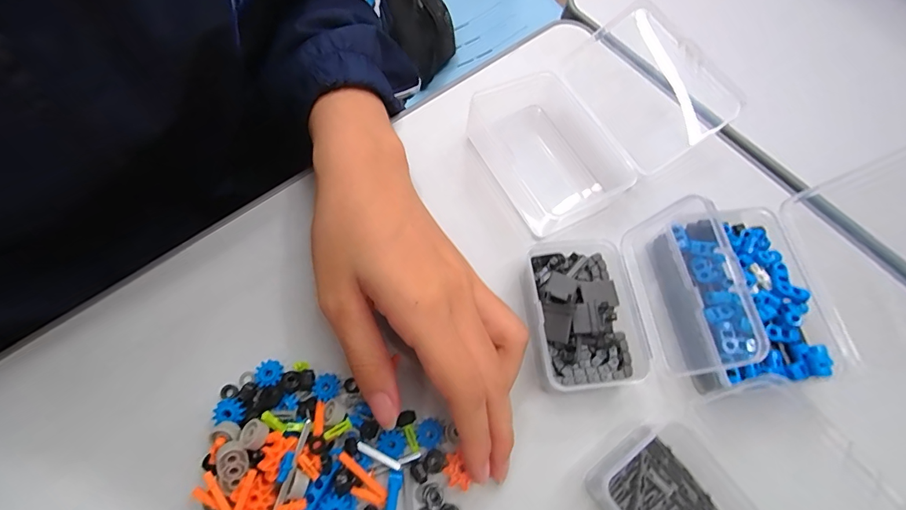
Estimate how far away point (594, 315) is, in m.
0.210
